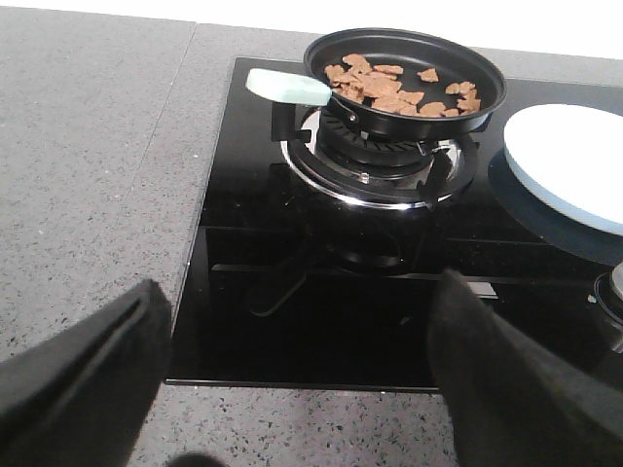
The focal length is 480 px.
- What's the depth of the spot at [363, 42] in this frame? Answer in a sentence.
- The estimated depth of the spot at [363, 42] from the camera is 45.2 centimeters.
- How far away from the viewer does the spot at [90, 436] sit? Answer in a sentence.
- The distance between the lens and the spot at [90, 436] is 7.7 centimeters.
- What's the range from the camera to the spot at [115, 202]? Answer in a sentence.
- From the look of it, the spot at [115, 202] is 37.5 centimeters from the camera.
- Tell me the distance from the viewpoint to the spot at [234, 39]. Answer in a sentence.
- The z-distance from the camera to the spot at [234, 39] is 61.5 centimeters.
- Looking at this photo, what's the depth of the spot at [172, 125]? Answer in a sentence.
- Relative to the camera, the spot at [172, 125] sits at a depth of 45.9 centimeters.
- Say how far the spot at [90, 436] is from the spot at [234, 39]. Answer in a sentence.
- Measured in 3D, the distance from the spot at [90, 436] to the spot at [234, 39] is 60.0 centimeters.
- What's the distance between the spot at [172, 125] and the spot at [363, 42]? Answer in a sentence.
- Measured in 3D, the distance from the spot at [172, 125] to the spot at [363, 42] is 19.8 centimeters.
